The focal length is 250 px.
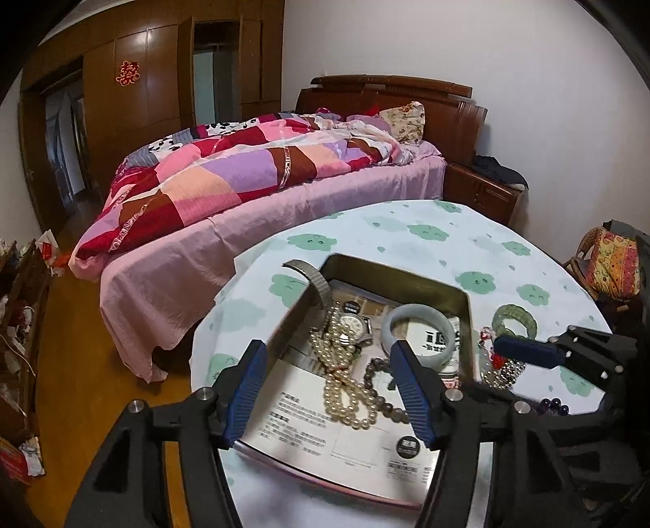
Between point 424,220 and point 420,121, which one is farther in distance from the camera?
point 420,121

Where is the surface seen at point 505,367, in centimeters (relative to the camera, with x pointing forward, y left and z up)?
(19.1, -17.6, -8.7)

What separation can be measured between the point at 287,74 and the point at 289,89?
9.64 inches

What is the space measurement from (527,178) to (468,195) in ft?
1.834

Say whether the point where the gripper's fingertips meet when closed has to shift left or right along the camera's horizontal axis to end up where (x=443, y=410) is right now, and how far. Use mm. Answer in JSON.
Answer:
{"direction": "right", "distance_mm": 39}

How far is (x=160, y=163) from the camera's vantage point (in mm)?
817

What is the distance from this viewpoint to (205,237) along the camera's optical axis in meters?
0.678

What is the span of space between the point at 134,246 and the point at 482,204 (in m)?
1.790

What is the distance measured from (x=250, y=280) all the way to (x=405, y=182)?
46.25 inches

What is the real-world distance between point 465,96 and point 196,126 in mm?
2087

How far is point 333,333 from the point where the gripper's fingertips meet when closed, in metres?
0.086

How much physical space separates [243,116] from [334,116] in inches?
60.49

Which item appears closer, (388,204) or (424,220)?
(424,220)

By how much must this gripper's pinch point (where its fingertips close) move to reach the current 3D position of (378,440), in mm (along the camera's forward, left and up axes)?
(23, -37, -82)

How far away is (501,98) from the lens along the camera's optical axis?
43.18 inches

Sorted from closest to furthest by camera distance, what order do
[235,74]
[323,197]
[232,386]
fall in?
[232,386] < [323,197] < [235,74]

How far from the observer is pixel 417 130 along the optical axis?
1449 mm

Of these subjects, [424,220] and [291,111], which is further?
[291,111]

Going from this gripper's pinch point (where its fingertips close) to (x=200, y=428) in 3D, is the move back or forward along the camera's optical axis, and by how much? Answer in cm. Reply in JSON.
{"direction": "back", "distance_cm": 7.2}

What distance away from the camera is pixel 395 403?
0.177 meters

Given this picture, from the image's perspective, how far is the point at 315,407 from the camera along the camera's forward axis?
17.1 centimetres

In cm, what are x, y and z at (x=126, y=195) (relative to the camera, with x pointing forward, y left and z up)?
(74.3, 83.5, 34.8)

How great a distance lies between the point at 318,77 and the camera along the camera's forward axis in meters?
2.107

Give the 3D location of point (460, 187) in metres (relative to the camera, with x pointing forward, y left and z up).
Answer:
(1.418, -0.886, 0.614)

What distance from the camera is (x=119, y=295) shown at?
0.533 metres

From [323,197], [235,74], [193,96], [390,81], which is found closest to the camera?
[323,197]

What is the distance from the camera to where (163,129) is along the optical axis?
6.769 feet
